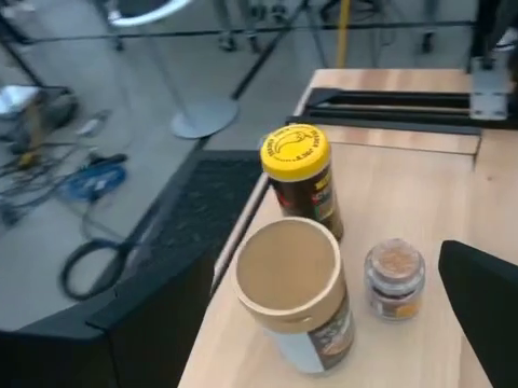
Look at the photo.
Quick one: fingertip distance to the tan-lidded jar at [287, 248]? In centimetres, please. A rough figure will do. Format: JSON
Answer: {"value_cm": 9}
